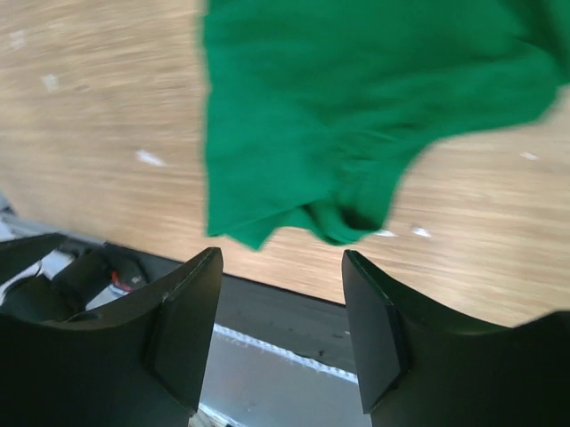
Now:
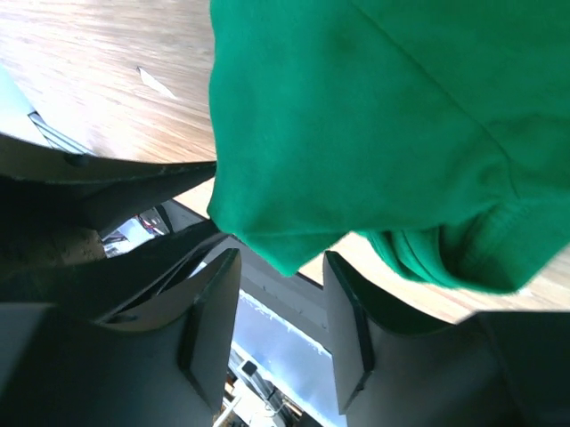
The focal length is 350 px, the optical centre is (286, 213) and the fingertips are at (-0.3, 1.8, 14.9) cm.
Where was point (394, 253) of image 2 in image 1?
[321, 230]
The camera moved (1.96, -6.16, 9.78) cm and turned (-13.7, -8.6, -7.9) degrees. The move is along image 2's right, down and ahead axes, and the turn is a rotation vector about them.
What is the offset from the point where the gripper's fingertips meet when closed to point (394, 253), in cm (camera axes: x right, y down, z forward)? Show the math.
Same point in image 1: (321, 230)
Lens distortion: small
Corrected for the turn = (321, 230) rotated by (13.7, 8.6, 7.9) degrees = (379, 154)
Shift in y = 154 − 253 = -99 px
Pixels from centre = 154 − 213 = -59 px
Depth = (focal length × move down − pixels from centre × move ahead) / shift = (350 × (-6.16) − (-59) × 9.78) / (-99) = (-2156 − (-577.02)) / (-99) = -1578.98 / (-99) = 15.9 cm
Right of the camera = (x − centre x) × depth / focal length = (394 − 286) × 15.9 / 350 = 4.9 cm
Down from the camera = (y − centre y) × depth / focal length = (253 − 213) × 15.9 / 350 = 1.8 cm
From the fingertips = (right, down, depth) − fingertips = (4.9, 1.8, 15.9) − (-0.3, 1.8, 14.9) = (5.2, 0.0, 1.0) cm
Between the fingers? no
